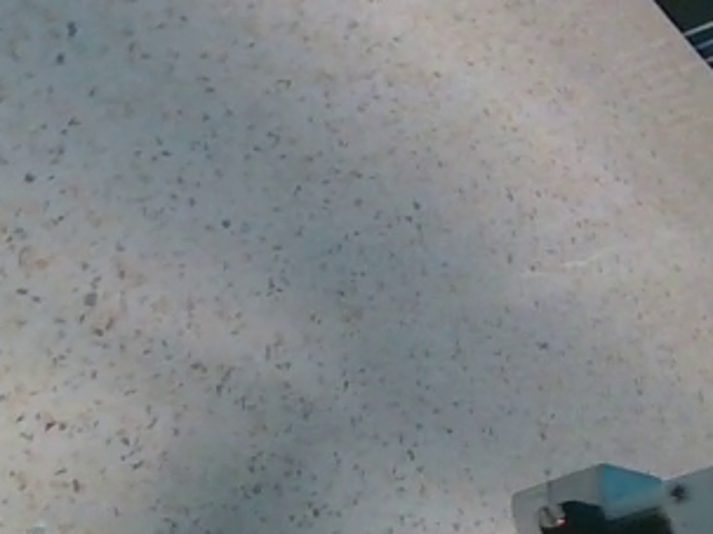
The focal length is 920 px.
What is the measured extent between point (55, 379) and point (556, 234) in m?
0.305

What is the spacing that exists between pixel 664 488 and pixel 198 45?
0.218 metres

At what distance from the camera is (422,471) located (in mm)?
367

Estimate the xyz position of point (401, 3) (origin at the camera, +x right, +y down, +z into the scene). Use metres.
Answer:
(0.019, -0.116, 0.417)

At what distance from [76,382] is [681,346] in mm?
427

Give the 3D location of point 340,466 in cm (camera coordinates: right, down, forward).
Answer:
(-0.6, 7.3, 33.2)

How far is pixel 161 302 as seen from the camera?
28.5cm

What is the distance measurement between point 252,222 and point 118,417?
9.0 cm

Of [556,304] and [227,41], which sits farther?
[556,304]

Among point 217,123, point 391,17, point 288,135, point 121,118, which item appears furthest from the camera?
point 391,17

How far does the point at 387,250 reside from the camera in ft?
1.235

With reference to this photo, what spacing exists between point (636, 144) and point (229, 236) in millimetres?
351

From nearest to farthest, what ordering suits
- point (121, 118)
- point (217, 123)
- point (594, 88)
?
point (121, 118) → point (217, 123) → point (594, 88)

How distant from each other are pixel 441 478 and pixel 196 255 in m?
0.147

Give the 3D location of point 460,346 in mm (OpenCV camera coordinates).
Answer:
(44, 35, 403)

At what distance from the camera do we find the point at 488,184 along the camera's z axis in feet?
1.456

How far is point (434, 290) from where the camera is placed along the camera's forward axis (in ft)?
1.297

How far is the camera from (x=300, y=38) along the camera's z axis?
360mm

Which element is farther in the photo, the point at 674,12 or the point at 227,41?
the point at 674,12

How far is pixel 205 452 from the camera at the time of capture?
0.287m

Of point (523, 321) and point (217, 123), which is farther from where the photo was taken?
point (523, 321)

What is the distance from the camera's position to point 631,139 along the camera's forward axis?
57.9 cm

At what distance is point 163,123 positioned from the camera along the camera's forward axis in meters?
0.300
